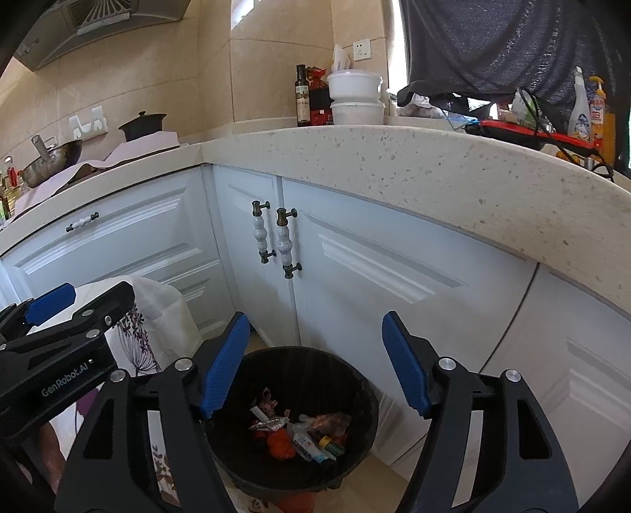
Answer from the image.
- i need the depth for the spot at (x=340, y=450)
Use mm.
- roughly 320 mm
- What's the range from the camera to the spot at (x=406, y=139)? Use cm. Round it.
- roughly 14 cm
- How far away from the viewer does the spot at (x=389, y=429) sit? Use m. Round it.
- roughly 0.36 m
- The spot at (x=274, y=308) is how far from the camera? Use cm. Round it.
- roughly 58 cm
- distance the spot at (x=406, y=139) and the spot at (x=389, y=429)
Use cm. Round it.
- roughly 47 cm
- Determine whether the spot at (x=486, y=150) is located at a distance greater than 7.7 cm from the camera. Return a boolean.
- true
